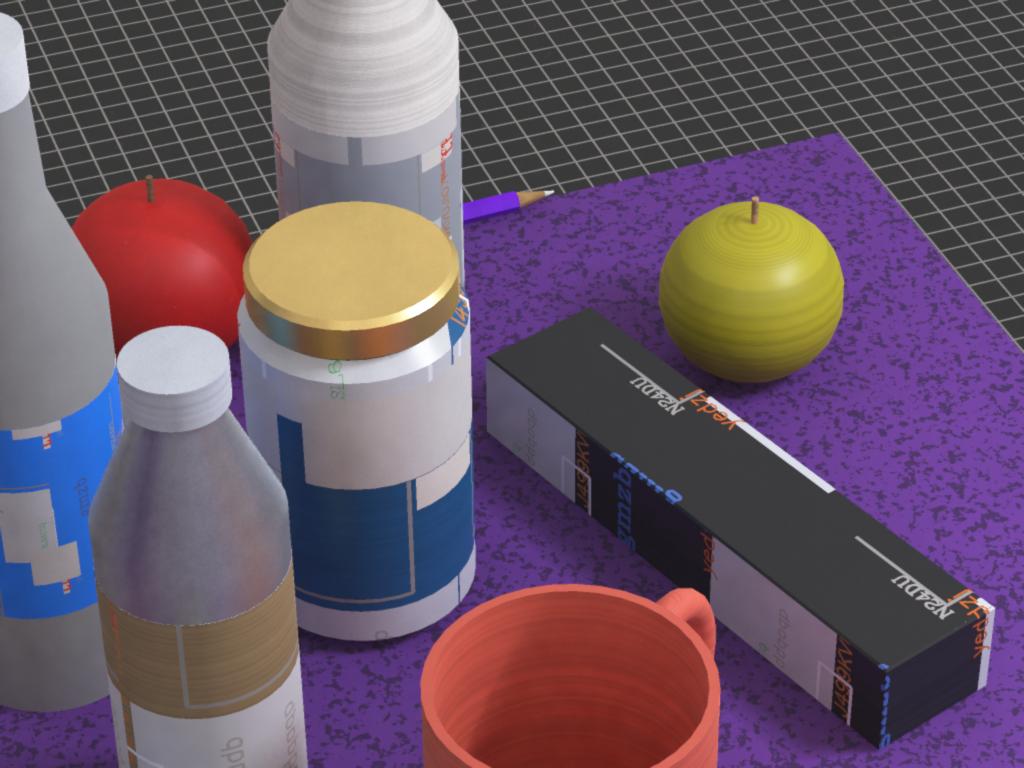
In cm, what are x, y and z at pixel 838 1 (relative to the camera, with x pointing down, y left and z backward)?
(-32.6, -27.8, -258.1)

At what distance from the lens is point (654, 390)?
1028 millimetres

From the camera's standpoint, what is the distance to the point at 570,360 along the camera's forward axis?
1041 mm

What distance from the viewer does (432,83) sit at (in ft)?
3.347

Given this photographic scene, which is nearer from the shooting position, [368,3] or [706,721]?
[706,721]

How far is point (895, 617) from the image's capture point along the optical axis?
93.8 centimetres

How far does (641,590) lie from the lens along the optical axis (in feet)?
3.282

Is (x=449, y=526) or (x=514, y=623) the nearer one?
(x=514, y=623)

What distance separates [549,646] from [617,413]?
6.21 inches

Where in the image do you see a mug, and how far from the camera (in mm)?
[574,682], 887 mm

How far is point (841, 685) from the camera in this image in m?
0.943

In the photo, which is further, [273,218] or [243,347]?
[273,218]

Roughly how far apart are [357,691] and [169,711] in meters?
0.118

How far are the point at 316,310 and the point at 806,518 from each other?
181mm

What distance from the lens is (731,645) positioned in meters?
0.979

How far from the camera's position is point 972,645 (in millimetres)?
944

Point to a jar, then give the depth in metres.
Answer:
[364,413], 0.916 metres

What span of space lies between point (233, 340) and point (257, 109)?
139.8cm

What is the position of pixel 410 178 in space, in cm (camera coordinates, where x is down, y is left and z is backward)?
(-7.0, 3.5, -103.6)
